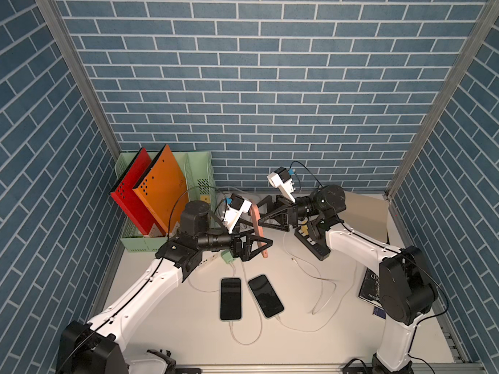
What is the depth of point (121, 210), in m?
0.865
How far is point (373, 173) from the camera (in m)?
1.204
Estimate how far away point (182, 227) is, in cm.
59.4
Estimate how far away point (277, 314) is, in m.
0.869
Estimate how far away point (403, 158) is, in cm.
113.7
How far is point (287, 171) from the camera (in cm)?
66.0
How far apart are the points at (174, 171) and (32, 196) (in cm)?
45.0
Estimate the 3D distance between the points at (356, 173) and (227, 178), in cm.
57.8
